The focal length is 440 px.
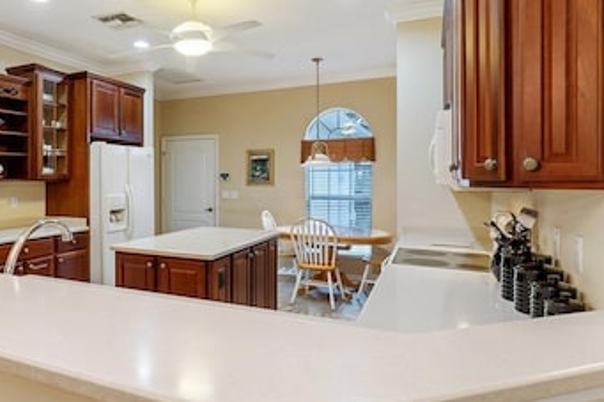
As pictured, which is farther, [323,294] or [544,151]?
[323,294]

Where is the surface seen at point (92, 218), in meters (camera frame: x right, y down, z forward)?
(-2.20, 0.19, 4.26)

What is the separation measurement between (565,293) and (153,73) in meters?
5.19

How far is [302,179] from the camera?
21.3 ft

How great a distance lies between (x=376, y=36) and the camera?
4709mm

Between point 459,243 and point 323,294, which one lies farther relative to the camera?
point 323,294

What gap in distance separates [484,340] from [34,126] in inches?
171

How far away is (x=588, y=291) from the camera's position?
155 cm

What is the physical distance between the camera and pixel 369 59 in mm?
5620

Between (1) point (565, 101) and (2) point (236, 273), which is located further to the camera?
(2) point (236, 273)

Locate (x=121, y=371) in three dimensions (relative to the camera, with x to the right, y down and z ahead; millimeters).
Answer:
(-282, 263, 649)

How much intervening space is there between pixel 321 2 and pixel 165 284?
2.56 meters

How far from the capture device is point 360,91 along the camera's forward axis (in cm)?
623

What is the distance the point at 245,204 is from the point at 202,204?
27.1 inches

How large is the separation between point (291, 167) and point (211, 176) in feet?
4.16

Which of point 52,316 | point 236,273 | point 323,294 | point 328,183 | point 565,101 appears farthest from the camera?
point 328,183

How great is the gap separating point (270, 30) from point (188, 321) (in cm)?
386

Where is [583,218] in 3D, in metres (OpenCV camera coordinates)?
(0.81, 0.04, 1.58)

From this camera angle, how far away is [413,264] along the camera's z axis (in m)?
3.07

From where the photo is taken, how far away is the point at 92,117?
4.26m

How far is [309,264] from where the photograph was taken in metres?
4.96

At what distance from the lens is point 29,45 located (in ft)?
13.1

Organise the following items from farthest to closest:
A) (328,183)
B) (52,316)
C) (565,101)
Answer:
(328,183)
(565,101)
(52,316)
